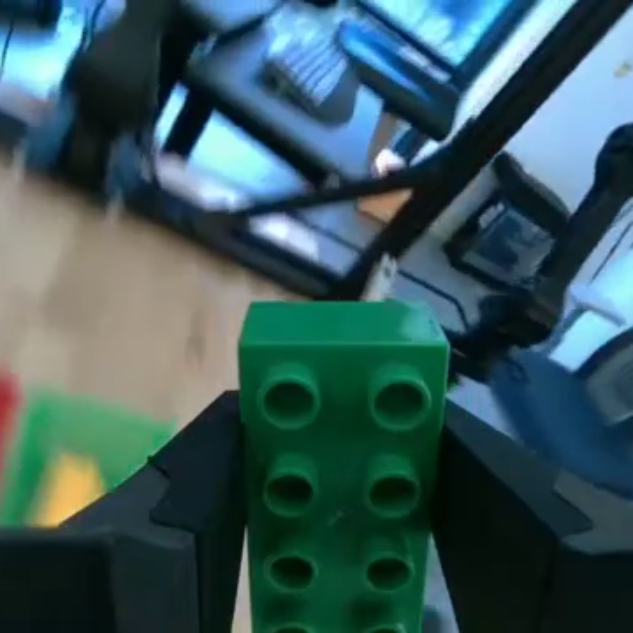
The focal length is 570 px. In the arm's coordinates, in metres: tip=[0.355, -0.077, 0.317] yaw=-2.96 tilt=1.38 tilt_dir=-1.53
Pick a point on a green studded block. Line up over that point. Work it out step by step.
Green studded block: at (340, 461)
Spot straight below the gripper: (340, 421)
Gap right in the picture ≈ -0.007 m
Gap up in the picture ≈ -0.019 m
Picture right, in the arm's axes = (cos(yaw), sin(yaw)) = (cos(-2.96), sin(-2.96)) = (-0.984, -0.181)
Picture up, in the arm's axes = (-sin(yaw), cos(yaw)) = (0.181, -0.984)
Move = gap right × picture right + gap up × picture up = -0.007 × (-0.984, -0.181) + (-0.019) × (0.181, -0.984) = (0.003, 0.020) m
New position = tip + move = (0.355, -0.077) + (0.003, 0.020) = (0.358, -0.057) m
Length of the move = √(0.003² + 0.020²) = 0.02022 m
Lined up before moving (within 0.02 m)? 0.02022 ≥ 0.02, so no
